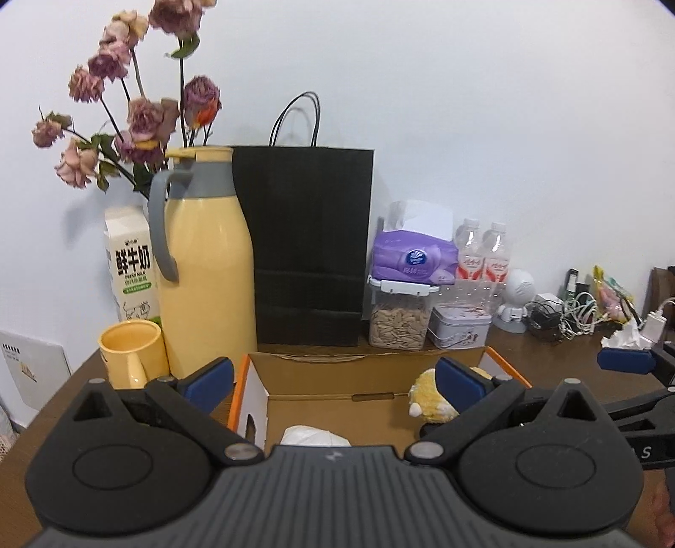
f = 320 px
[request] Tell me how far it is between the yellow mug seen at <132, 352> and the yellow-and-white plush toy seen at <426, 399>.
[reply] 34.5 cm
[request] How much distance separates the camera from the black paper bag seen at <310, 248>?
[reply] 49.8 cm
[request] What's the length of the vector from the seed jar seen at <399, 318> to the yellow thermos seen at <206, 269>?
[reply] 31.2 cm
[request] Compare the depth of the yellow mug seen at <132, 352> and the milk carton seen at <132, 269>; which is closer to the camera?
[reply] the yellow mug
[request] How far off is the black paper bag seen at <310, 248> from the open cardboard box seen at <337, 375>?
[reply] 20.7 cm
